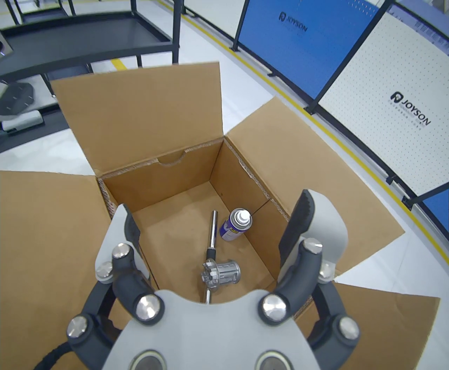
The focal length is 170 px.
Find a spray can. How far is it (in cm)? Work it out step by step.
Position in the image: (236, 224)
Edge pixels: (228, 217), (243, 232)
Size in the image = √((243 − 228)² + (232 − 217)²) = 21 px
Real size ≈ 3.8 cm
Distance from the camera = focal length × real size / size in the image = 170 × 3.8 / 21 = 30.8 cm
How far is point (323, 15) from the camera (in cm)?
146.4
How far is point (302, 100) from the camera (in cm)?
207.6
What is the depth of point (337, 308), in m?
0.067
